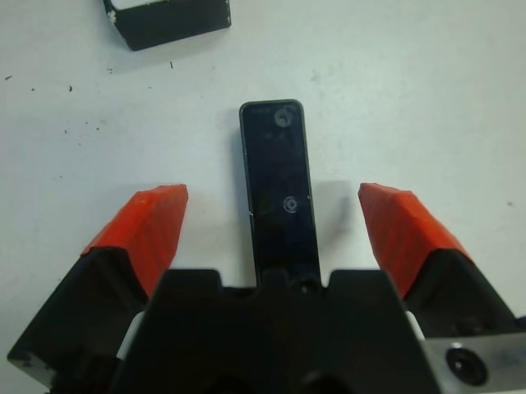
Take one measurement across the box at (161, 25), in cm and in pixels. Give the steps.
Physical size ~ 5.0 cm
Edges: (113, 25), (231, 25)
Size in the image = 231 - 113 = 118 px
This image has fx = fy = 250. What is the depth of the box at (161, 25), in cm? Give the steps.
Depth = focal length * physical size / size in the image = 250 * 5.0 / 118 = 10.6 cm
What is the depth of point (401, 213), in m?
0.088
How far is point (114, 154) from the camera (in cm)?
11.6
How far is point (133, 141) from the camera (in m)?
0.116
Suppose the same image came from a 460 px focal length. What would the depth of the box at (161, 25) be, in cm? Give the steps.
Depth = focal length * physical size / size in the image = 460 * 5.0 / 118 = 19.5 cm
